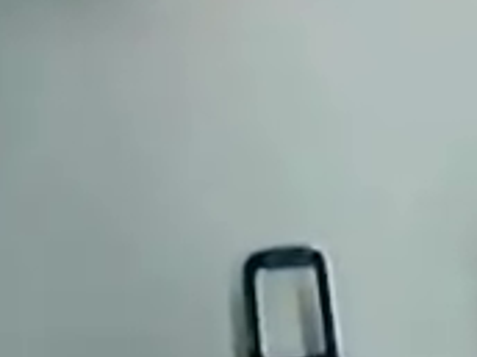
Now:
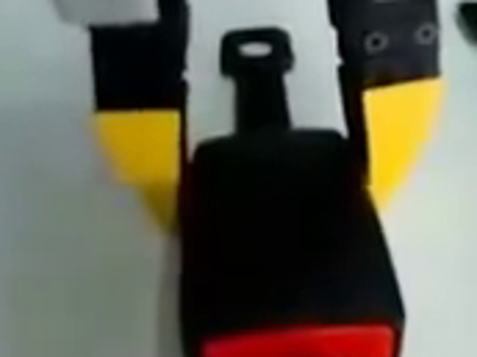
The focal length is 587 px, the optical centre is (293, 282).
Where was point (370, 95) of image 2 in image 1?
out of view
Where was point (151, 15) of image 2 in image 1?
out of view
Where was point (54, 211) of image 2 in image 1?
out of view
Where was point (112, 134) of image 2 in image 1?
out of view
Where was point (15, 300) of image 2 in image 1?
out of view
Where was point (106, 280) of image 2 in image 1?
out of view
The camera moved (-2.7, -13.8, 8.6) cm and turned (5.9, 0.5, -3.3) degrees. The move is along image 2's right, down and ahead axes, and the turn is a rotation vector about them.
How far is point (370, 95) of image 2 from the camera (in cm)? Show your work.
Same point in image 1: out of view, so can't triangulate
Depth by eye: about 13.3 cm
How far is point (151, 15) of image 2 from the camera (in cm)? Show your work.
Same point in image 1: out of view, so can't triangulate
Depth by eye: about 11.3 cm
